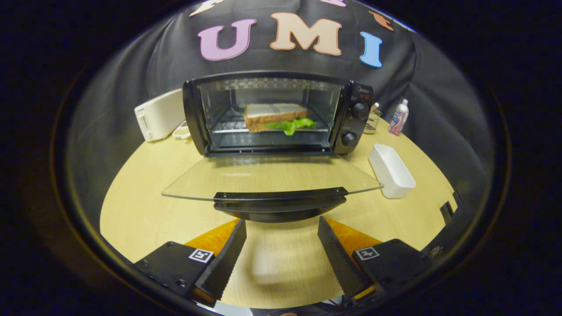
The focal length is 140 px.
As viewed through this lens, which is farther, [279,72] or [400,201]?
[400,201]

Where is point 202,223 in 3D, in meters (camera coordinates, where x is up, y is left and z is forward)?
(-0.106, 0.126, 0.179)

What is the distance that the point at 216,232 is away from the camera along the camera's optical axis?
10.5 cm

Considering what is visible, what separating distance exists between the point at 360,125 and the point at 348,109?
2.04 inches

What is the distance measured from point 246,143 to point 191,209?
18.1 cm

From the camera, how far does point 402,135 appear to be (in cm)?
49.1

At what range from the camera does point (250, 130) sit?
0.24m

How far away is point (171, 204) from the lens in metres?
0.19

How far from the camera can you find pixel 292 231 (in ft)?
0.61

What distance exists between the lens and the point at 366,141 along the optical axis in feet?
1.31

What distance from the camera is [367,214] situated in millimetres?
207

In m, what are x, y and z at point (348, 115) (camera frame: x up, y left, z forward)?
(0.103, -0.120, 0.234)

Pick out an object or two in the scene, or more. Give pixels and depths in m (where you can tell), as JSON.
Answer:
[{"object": "black toaster oven", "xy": [276, 114], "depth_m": 0.232}, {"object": "black handle", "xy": [279, 202], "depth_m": 0.122}, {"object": "wire basket", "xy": [373, 120]}, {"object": "round wooden table", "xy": [140, 192]}, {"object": "white rectangular dish", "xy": [391, 170]}, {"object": "small bottle", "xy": [399, 117], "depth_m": 0.425}]

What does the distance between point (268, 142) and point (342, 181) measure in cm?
17.2

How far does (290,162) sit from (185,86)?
0.848ft

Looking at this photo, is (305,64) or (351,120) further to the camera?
(305,64)

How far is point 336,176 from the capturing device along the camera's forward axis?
0.899ft

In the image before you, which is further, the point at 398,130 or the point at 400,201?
the point at 398,130
